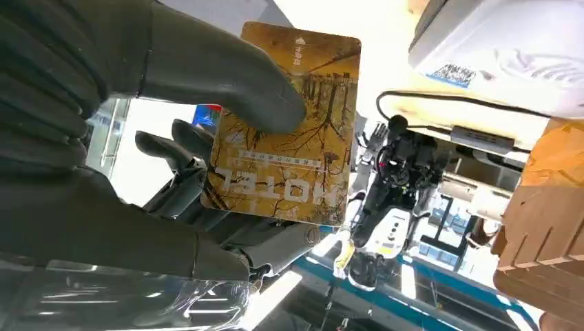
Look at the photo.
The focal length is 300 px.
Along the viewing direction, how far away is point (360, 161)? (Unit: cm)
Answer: roughly 206.1 cm
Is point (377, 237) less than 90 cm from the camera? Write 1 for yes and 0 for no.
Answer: 0
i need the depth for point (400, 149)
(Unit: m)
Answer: roughly 2.023 m
